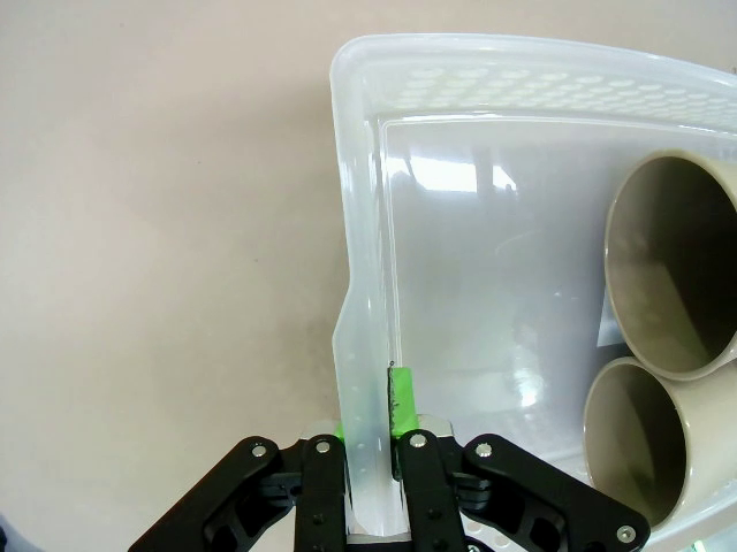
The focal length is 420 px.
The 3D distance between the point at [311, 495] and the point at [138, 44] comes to 206 mm.
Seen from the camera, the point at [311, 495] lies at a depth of 87 mm.
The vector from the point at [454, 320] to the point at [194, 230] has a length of 130 mm.
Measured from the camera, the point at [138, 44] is 159 mm away.
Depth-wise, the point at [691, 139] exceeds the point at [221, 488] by 71 mm.
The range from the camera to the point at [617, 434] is 168 mm.
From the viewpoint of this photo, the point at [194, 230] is 187 mm away.
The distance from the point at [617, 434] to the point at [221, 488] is 178 mm.
